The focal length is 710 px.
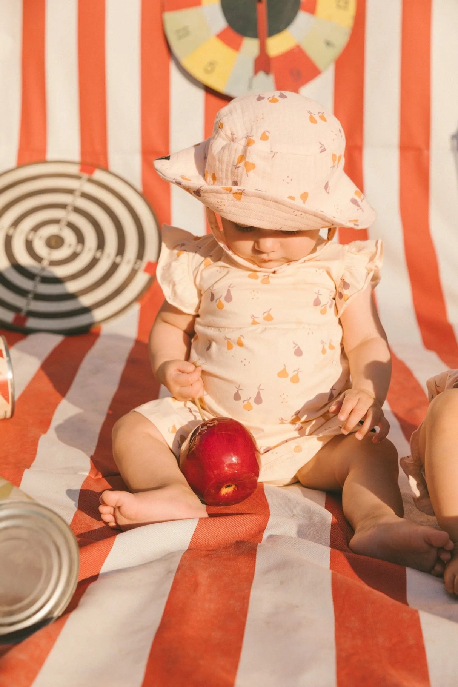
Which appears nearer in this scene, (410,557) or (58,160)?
(410,557)

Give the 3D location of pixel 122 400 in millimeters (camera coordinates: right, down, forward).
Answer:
(-222, 119, 1485)

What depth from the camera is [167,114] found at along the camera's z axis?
2.02m

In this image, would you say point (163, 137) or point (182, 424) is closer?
point (182, 424)

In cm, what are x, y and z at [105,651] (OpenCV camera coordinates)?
(-12, 29, 67)

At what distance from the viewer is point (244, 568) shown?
0.80m

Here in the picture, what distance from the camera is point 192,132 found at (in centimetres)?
201

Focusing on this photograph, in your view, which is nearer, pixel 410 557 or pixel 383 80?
pixel 410 557

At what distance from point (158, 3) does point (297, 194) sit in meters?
1.23

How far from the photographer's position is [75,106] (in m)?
2.02

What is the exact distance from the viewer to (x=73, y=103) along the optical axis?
2.02 meters

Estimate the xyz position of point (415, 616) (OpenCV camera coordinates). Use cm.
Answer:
(18, 27, 70)

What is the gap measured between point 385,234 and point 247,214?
102 cm

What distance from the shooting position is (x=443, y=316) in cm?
190

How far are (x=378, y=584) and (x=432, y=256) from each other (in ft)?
4.23

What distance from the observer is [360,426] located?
107cm

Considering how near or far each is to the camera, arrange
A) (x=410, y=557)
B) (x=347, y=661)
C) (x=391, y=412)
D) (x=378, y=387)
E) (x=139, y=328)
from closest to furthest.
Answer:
(x=347, y=661) → (x=410, y=557) → (x=378, y=387) → (x=391, y=412) → (x=139, y=328)

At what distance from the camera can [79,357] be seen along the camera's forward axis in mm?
1712

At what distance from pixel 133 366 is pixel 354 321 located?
658mm

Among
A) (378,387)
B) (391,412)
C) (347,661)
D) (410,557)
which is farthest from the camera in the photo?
(391,412)

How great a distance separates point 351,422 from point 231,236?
0.34 m

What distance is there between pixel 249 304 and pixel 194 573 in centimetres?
48

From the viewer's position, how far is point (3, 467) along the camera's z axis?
113 cm
